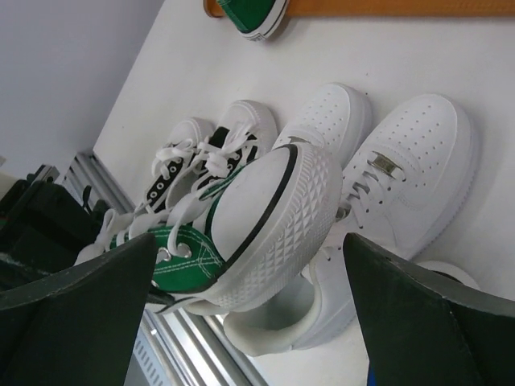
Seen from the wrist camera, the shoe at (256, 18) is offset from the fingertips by 0.3 cm to the right.
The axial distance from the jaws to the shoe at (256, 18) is 35.9 cm.
